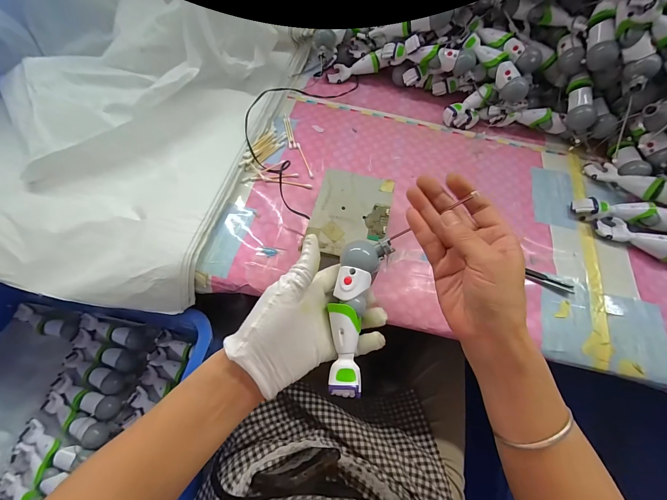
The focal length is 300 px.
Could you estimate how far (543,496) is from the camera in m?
0.240

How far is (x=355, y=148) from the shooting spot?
1.562 feet

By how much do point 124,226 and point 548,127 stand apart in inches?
26.14

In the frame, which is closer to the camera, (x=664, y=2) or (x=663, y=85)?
(x=664, y=2)

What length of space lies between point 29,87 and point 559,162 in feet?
2.662

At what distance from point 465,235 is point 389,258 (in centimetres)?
16.2

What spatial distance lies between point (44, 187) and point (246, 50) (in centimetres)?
37.2

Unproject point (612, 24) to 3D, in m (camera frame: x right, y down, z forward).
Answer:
(0.382, -0.309, 0.406)

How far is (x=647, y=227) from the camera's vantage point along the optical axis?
412mm

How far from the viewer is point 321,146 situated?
47.5 centimetres

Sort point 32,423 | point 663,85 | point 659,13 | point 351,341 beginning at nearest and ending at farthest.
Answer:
1. point 351,341
2. point 659,13
3. point 663,85
4. point 32,423

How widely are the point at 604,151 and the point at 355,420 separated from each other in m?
0.592

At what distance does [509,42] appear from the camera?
0.463 m

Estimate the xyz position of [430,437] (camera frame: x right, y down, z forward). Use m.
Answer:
(0.159, 0.307, 0.487)

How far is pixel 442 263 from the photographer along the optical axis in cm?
26.1

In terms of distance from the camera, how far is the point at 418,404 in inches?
20.84

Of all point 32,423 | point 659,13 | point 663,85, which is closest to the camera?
point 659,13

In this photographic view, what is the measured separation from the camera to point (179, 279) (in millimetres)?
369

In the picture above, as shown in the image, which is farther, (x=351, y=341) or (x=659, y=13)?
(x=659, y=13)

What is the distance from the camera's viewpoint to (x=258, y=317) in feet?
0.727

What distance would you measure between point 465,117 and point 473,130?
0.029m

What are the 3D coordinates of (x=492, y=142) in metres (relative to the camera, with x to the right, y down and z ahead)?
(0.266, -0.180, 0.495)

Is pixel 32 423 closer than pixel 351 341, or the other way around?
pixel 351 341
